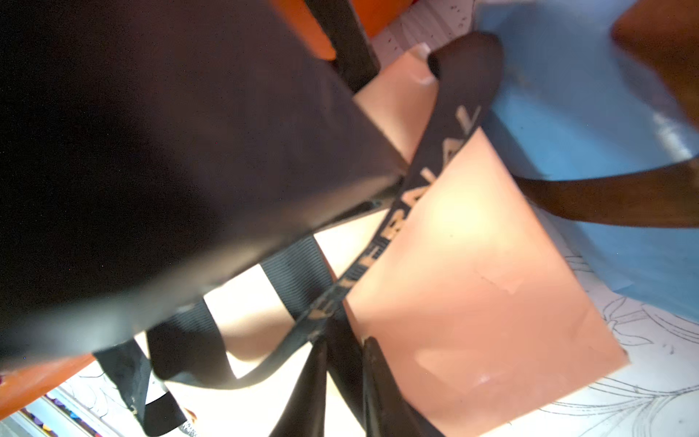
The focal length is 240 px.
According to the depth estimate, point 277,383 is 10.6 cm from the camera.
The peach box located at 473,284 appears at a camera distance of 8.7 cm.
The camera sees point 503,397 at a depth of 9.1 cm.
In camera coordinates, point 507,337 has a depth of 8.8 cm.
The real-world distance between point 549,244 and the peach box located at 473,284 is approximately 2.7 cm.
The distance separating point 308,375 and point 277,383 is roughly 4.2 cm.
